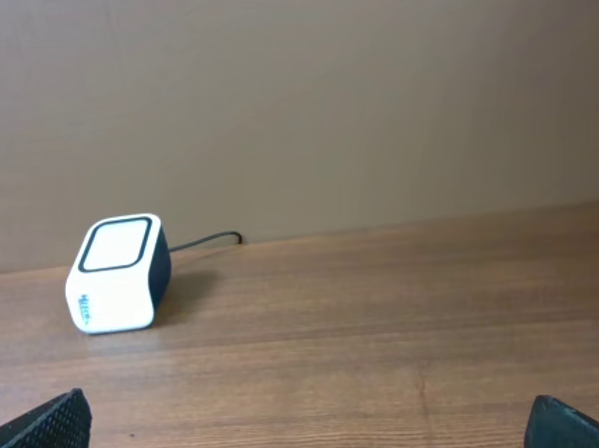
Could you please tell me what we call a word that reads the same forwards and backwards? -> A palindrome.
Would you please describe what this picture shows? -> A white and dark boxy device with a cable behind it sits on a brown wooden surface in front of a plain wall, with dark gripper tips at the bottom corners.
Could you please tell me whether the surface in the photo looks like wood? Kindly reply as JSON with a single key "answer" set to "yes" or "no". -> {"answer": "yes"}
How far away does the scanner located at (117, 272) sit from the point where this was shot? Give it in m. No need to be exact. Use a full sentence. -> The distance between the lens and the scanner located at (117, 272) is 0.46 m.
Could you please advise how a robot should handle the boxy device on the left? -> Grip its sides gently and avoid pulling the cable.
